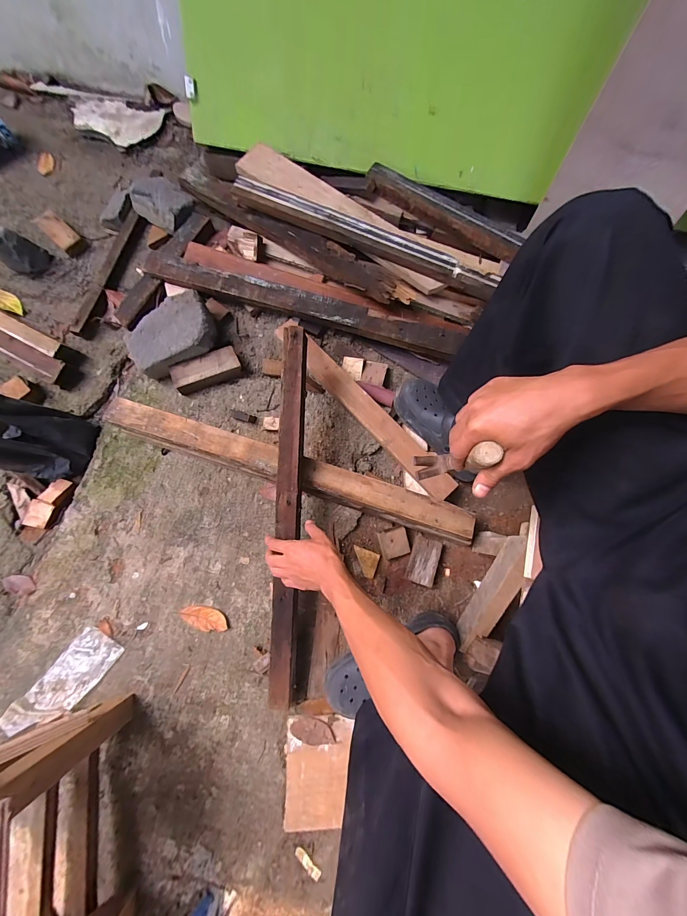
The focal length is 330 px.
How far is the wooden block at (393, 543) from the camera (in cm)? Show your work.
Edges: (391, 529), (398, 558)
Real span ≈ 6.6 cm
Span in the image = √((398 - 391)² + (558 - 529)²) = 30 px
Depth = focal length · real span / span in the image = 330 · 6.6 / 30 = 72.6 cm
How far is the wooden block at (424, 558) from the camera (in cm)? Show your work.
Edges: (429, 537), (416, 585)
Real span ≈ 10.9 cm
Span in the image = √((429 - 416)² + (585 - 537)²) = 50 px
Depth = focal length · real span / span in the image = 330 · 10.9 / 50 = 71.9 cm
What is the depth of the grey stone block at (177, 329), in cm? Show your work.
Edges: (129, 358), (209, 311)
Real span ≈ 21.6 cm
Span in the image = √((209 - 129)² + (358 - 311)²) = 93 px
Depth = focal length · real span / span in the image = 330 · 21.6 / 93 = 76.6 cm
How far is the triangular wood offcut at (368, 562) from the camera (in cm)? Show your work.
Edges: (352, 549), (380, 559)
Real span ≈ 6.4 cm
Span in the image = √((380 - 352)² + (559 - 549)²) = 30 px
Depth = focal length · real span / span in the image = 330 · 6.4 / 30 = 70.4 cm
